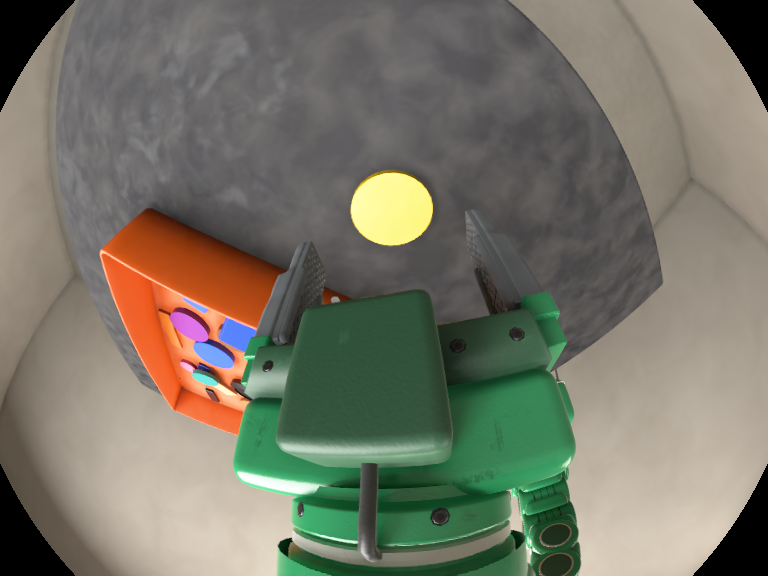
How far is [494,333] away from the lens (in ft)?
0.220

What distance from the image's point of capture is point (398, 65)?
14.0cm

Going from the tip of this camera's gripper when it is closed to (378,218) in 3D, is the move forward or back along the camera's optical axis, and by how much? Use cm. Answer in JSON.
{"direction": "forward", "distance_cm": 7.1}

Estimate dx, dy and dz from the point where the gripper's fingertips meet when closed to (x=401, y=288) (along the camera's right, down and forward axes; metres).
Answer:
(0.016, 0.029, 0.144)

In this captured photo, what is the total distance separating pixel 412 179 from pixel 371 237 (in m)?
0.069

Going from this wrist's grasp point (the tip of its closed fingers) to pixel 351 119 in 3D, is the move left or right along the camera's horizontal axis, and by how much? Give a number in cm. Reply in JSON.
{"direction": "left", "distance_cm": 3.0}

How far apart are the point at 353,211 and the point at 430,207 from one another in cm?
7.0

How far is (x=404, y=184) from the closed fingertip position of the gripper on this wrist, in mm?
78

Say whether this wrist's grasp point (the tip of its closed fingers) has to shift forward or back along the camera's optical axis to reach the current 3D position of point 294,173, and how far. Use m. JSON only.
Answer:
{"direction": "forward", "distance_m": 0.046}

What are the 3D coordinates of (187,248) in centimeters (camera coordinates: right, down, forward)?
(-20.6, -4.1, 20.9)

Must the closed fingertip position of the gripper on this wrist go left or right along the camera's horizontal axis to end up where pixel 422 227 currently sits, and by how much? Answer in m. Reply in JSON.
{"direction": "right", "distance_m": 0.032}

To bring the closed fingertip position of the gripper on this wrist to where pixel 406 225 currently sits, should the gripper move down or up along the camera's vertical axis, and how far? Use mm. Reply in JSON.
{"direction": "up", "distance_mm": 30}

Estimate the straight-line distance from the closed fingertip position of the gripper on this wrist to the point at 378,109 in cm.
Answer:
11.4

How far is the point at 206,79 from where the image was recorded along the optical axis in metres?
0.128

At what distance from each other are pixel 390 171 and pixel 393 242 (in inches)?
2.78

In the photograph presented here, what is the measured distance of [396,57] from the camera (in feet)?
0.445

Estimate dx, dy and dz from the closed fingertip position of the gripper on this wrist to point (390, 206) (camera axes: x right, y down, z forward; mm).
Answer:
(1, -45, 63)

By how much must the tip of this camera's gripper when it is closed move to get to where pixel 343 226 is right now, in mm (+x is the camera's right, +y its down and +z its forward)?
(-44, -32, 86)

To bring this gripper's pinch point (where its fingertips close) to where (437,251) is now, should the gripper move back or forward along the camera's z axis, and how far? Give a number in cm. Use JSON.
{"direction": "forward", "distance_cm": 10.8}

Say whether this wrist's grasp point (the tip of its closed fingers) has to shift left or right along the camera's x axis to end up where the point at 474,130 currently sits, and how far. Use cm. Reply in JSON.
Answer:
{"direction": "right", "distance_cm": 7.1}
